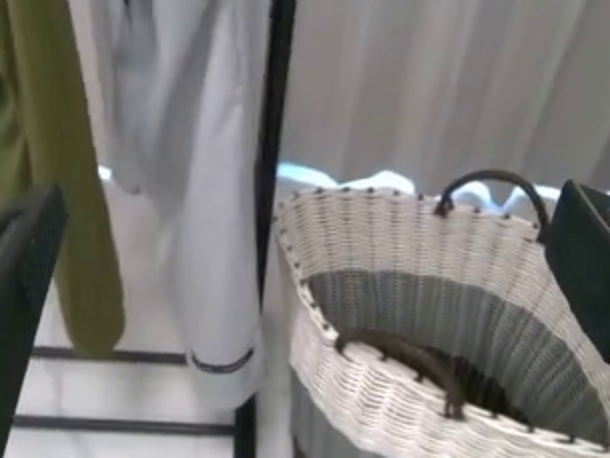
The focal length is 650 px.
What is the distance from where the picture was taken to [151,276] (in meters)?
1.331

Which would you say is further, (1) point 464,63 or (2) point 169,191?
(1) point 464,63

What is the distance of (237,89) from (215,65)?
0.030 m

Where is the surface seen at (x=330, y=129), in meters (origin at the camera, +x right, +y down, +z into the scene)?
(0.056, -0.237, 1.552)

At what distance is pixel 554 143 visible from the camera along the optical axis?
1.630 metres

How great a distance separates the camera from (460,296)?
0.994 meters

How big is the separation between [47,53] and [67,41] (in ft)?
0.071

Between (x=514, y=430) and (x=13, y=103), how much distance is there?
1.926 ft

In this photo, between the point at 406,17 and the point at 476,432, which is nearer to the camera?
the point at 476,432

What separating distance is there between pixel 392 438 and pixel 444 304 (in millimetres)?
330

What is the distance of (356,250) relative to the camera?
976 millimetres

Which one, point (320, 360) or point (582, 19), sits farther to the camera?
point (582, 19)

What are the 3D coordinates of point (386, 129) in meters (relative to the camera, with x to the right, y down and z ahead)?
(0.190, -0.239, 1.572)

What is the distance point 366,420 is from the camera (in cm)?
73.0

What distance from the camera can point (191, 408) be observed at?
1119mm

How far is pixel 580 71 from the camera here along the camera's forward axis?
148.9cm

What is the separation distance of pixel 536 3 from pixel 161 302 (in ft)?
3.208

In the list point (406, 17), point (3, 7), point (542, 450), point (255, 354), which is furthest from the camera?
point (406, 17)

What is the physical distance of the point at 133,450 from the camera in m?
1.046

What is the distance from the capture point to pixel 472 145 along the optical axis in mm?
1615

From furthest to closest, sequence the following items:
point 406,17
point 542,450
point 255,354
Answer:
point 406,17
point 255,354
point 542,450

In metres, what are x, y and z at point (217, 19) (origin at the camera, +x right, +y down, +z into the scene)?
(-0.075, -0.178, 0.544)

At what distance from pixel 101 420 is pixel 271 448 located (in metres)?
0.289
